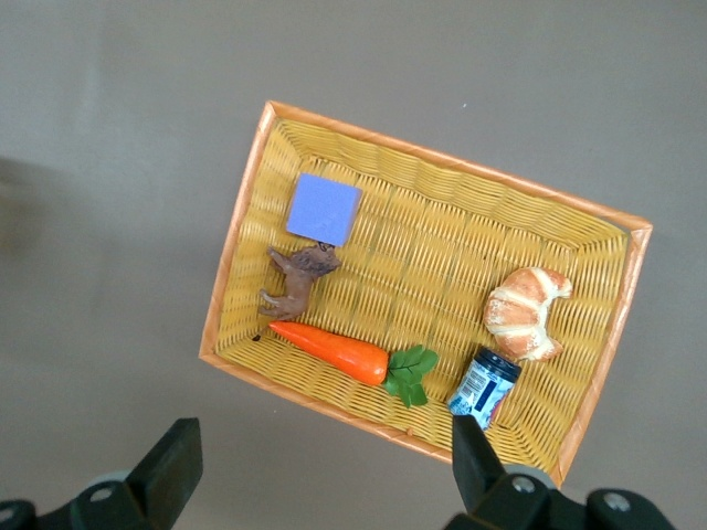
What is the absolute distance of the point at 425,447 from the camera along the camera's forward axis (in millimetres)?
432

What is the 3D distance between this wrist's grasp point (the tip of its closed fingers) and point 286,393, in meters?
0.295

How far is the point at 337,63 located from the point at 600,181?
31.9cm

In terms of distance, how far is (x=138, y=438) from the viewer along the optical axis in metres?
0.537

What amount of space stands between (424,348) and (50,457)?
1.665 ft

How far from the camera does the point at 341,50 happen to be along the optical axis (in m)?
0.486

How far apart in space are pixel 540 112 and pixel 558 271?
0.570 ft

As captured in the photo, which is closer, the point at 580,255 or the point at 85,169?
the point at 580,255

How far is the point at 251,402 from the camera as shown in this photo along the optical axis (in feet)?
1.695

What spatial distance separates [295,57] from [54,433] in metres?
0.565

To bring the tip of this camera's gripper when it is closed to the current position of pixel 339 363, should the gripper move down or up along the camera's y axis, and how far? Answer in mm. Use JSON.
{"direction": "down", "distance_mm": 47}

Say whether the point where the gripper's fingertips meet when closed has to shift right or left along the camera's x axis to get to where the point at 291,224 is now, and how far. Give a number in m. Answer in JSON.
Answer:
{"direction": "left", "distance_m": 0.054}

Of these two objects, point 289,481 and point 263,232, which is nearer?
point 263,232

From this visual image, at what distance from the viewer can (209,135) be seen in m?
0.510

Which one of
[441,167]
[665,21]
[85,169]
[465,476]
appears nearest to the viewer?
[465,476]

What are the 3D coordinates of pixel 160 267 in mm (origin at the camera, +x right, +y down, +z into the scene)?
(-241, 1, 525)

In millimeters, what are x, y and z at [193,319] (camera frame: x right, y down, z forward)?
(-198, 65, 522)

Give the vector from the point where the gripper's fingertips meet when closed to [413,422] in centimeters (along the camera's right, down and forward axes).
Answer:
(7.2, 10.5, 28.9)

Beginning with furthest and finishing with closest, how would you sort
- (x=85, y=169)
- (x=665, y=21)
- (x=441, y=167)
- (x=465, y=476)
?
(x=85, y=169) → (x=665, y=21) → (x=441, y=167) → (x=465, y=476)

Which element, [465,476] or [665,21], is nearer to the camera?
[465,476]

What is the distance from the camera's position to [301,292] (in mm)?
473

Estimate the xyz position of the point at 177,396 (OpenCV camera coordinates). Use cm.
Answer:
(-22.2, 16.2, 52.8)

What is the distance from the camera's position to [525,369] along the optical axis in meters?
0.472

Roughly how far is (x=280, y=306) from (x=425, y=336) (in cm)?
16.7

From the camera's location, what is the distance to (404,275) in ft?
1.587

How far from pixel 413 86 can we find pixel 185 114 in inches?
10.78

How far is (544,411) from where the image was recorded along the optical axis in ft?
1.486
